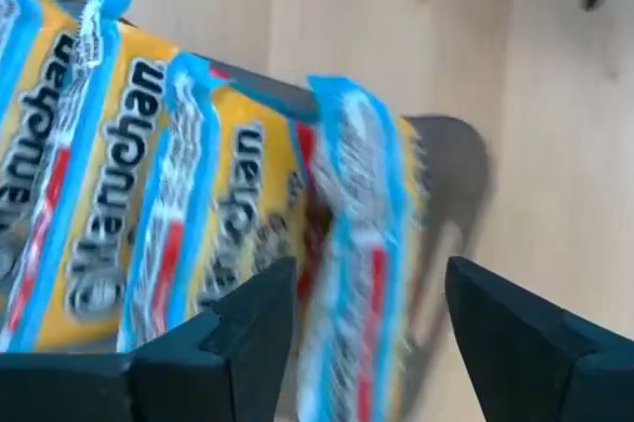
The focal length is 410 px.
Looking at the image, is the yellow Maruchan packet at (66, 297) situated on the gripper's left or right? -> Left
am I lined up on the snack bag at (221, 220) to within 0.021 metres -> Nope
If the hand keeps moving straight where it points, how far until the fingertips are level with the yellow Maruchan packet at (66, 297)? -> 0.01 metres
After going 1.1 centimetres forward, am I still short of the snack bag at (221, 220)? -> Yep
